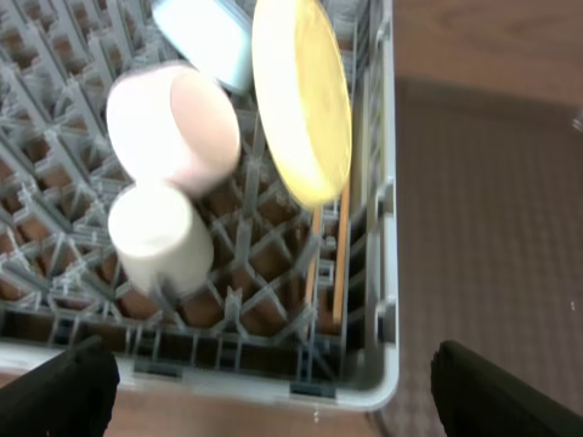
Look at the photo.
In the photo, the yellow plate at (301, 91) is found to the right of the gripper.
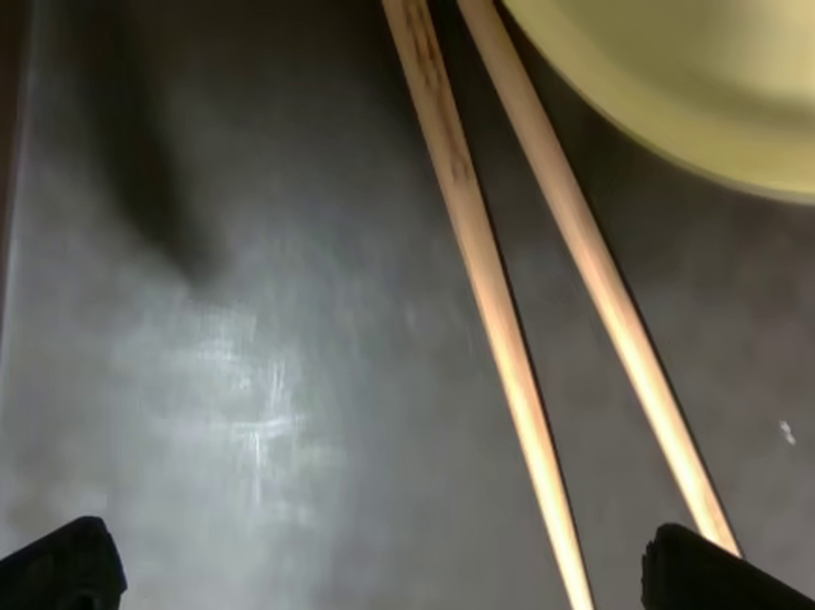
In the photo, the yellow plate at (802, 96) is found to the right of the gripper.
